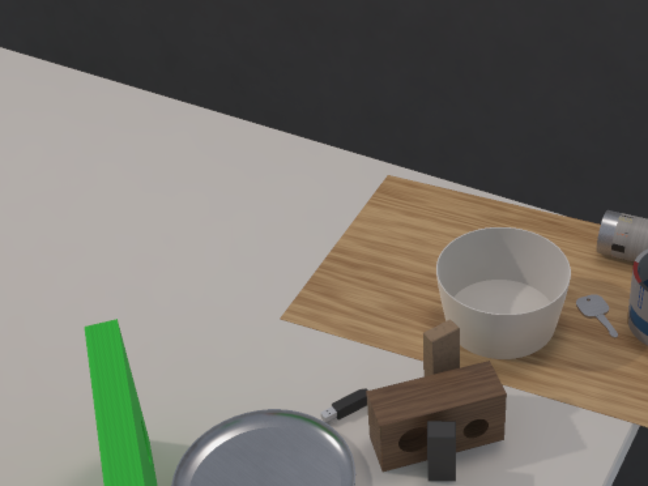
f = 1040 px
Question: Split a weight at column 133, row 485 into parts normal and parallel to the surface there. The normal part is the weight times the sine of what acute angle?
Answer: 90 degrees

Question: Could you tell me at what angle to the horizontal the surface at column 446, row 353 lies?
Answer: 90 degrees

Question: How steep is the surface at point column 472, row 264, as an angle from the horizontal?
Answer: 81 degrees

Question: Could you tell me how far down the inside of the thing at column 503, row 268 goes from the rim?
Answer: 0.06 meters

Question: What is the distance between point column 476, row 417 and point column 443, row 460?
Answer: 0.05 meters

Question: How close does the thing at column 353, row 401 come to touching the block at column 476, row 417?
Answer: 0.03 meters

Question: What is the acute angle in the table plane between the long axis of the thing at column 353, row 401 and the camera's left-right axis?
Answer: 30 degrees

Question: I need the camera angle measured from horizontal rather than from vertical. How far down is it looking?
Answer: 39 degrees

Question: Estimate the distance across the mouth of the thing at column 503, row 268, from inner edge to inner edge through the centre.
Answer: 0.12 meters

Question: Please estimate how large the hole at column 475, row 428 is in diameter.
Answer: 0.02 meters

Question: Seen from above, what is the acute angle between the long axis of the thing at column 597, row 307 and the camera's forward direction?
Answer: 13 degrees

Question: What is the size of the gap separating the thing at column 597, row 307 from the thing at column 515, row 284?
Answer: 0.02 meters

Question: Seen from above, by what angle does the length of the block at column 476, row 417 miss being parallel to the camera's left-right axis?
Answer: 14 degrees

